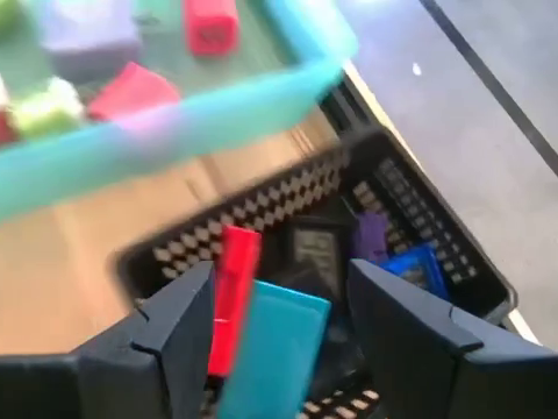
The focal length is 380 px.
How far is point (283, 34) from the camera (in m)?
0.275
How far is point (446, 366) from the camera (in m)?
0.062
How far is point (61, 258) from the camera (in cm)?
20.6
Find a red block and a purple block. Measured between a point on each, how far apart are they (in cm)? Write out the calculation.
Red block: pixel (210, 19), depth ≈ 24.4 cm
Purple block: pixel (88, 36), depth ≈ 22.8 cm
Gap across the image ≈ 7.5 cm
Depth gap = 24.4 - 22.8 = 1.6 cm
Distance = √(gap across the image² + depth gap²) = √(7.5² + 1.6²) = 7.7 cm
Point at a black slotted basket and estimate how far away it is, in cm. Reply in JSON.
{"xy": [365, 170], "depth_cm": 21.4}
